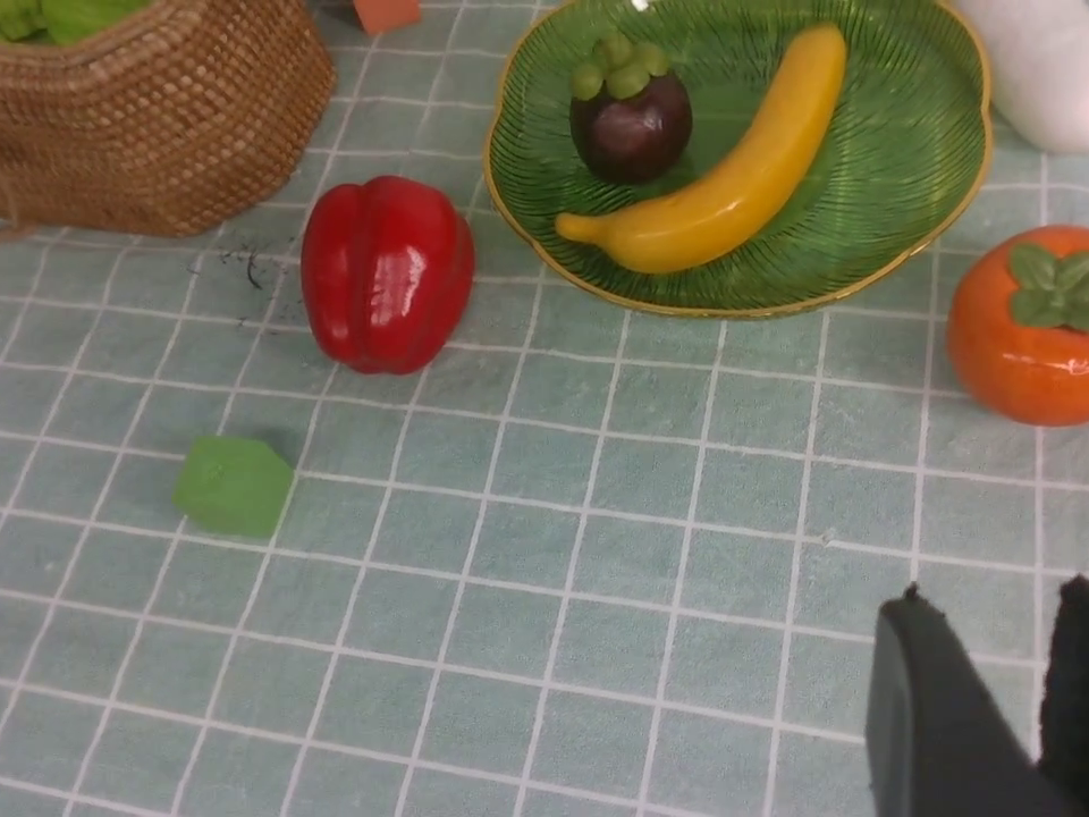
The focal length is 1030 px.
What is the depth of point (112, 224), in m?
0.580
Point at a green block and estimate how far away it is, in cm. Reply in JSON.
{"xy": [235, 478], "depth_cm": 46.5}
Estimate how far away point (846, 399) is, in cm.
47.3
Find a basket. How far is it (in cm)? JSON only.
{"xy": [134, 132], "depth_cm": 50.7}
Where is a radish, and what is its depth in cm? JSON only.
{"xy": [1056, 69], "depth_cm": 48.9}
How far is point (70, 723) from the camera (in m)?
0.458
